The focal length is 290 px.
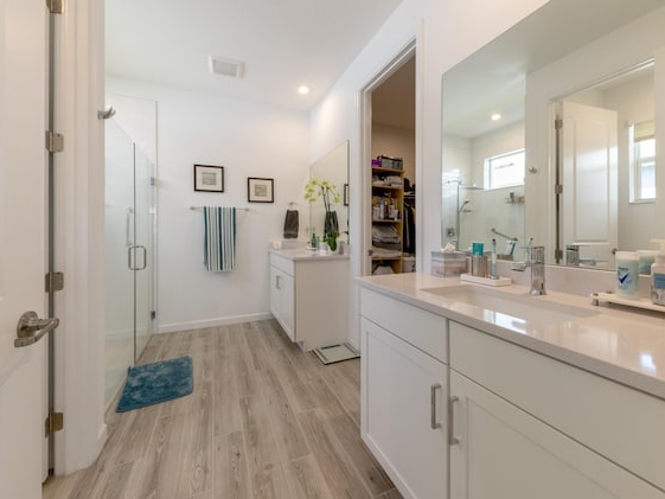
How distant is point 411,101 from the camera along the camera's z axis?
3.02 m

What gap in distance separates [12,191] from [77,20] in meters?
1.20

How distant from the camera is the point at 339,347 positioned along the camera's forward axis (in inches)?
104

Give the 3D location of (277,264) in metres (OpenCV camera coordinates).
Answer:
(-0.59, 0.17, 3.05)

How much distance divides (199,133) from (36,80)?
2718 mm

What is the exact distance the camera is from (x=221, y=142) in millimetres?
3217

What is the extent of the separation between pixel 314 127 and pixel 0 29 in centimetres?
314

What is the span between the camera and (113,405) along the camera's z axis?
5.68 ft

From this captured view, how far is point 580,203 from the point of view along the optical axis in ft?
3.49

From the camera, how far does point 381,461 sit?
1.19 metres

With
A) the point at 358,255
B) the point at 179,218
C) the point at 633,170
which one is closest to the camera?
the point at 633,170

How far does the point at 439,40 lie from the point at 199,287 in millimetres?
3042

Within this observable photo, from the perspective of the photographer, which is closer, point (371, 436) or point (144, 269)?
point (371, 436)

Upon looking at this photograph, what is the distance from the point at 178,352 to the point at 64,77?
214cm

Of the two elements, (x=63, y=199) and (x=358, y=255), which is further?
(x=358, y=255)

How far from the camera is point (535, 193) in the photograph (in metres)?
1.20

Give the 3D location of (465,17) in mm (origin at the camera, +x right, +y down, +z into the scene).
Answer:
(649, -1142, 1431)

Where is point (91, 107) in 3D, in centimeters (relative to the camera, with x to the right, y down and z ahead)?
(-112, -66, 130)

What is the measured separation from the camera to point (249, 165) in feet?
11.0

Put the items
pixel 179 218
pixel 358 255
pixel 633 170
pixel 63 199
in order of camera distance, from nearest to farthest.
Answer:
pixel 633 170
pixel 63 199
pixel 358 255
pixel 179 218

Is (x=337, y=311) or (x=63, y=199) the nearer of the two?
(x=63, y=199)

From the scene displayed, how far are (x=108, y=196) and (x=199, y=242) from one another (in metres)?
1.53

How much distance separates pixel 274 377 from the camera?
2.12 metres
